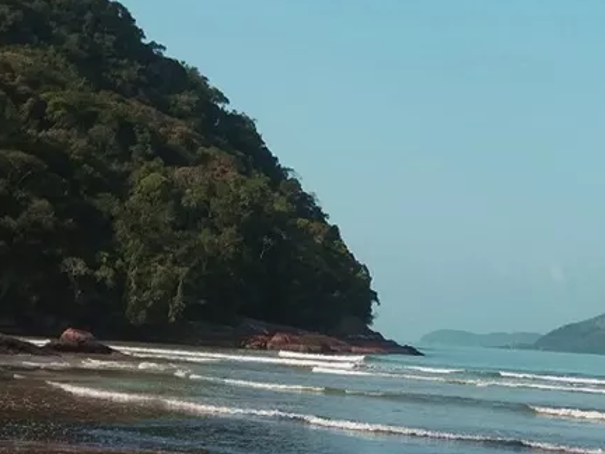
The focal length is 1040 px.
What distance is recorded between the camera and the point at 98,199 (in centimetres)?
7997

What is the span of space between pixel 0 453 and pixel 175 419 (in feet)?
25.4

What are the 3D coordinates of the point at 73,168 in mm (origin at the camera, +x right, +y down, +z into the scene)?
(-17284, -4234, 80649)

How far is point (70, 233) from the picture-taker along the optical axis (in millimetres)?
74032

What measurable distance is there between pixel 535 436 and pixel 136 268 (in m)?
51.5

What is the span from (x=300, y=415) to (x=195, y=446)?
7.67 m

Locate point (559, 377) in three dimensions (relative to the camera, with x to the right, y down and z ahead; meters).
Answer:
(15.85, 9.30, 63.27)

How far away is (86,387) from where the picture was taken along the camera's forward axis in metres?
33.0

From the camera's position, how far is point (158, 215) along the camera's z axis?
78984mm

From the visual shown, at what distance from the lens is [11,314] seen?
70.7 metres

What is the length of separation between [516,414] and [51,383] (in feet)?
50.1

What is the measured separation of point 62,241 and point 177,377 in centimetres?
3463

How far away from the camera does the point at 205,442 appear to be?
70.0ft

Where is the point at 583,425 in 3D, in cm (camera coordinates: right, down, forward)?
(847, 598, 3079)

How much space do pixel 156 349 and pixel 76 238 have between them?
11690 mm

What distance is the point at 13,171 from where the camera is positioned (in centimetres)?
7289

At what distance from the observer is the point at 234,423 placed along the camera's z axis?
82.3 feet

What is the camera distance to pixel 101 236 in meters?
78.0
